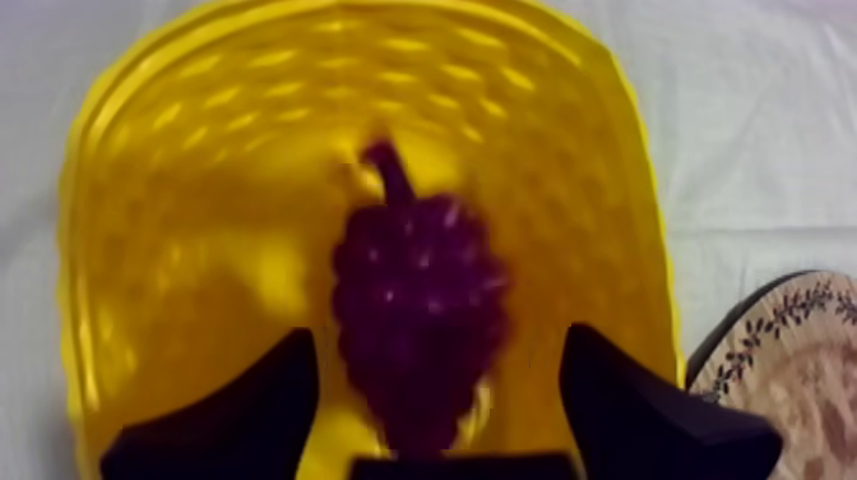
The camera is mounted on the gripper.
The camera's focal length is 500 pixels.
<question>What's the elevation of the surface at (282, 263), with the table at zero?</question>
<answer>0 millimetres</answer>
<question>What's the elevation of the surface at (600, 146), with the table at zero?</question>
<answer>93 millimetres</answer>
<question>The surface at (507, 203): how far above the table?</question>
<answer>21 millimetres</answer>
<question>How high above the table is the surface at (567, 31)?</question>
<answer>108 millimetres</answer>
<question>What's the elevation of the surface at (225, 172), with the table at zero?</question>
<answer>16 millimetres</answer>
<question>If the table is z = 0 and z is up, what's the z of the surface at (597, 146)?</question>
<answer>92 millimetres</answer>
